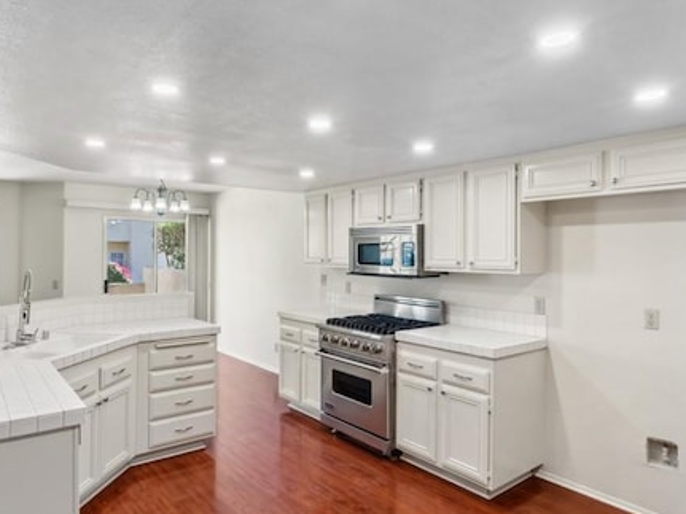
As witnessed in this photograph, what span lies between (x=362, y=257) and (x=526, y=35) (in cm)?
301

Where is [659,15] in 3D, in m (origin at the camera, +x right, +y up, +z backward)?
(0.91, 0.70, -1.48)

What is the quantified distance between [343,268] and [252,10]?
12.4 ft

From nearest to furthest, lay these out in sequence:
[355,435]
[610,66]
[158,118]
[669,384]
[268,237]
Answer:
1. [610,66]
2. [158,118]
3. [669,384]
4. [355,435]
5. [268,237]

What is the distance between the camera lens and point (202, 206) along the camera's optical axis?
7679 mm

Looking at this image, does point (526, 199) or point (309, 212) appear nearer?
point (526, 199)

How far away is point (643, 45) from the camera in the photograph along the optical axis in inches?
66.6

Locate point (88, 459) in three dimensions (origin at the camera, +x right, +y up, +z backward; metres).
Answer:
(-1.52, -1.21, -2.81)

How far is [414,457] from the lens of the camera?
3.64m

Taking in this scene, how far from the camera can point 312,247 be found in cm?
516

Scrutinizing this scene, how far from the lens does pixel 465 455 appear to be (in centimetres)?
325

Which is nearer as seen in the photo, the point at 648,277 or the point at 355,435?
the point at 648,277

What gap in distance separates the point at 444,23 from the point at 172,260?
6865 mm

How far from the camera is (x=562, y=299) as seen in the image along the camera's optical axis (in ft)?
11.3

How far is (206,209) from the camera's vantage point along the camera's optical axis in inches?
302

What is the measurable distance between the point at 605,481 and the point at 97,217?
6491 mm

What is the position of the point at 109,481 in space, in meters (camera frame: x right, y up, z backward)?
(-1.55, -1.48, -3.11)

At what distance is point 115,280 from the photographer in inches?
275

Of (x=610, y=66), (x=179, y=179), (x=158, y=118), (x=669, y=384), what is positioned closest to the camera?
(x=610, y=66)

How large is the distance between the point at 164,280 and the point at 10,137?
6.83ft

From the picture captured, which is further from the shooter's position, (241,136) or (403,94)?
(241,136)

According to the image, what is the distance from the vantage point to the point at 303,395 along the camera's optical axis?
15.1ft

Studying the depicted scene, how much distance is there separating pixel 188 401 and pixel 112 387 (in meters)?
0.70
